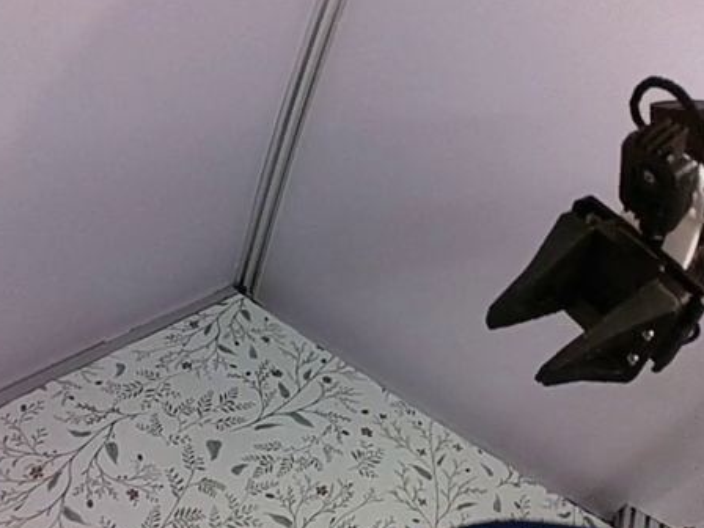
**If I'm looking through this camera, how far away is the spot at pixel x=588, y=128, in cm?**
61.1

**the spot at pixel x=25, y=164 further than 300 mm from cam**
Yep

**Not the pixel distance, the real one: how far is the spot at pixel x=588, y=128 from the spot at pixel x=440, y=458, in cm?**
47.5

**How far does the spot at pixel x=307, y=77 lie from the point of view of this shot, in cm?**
77.0

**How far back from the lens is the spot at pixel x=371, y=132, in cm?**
76.1

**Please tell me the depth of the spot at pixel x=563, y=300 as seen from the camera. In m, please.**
0.303

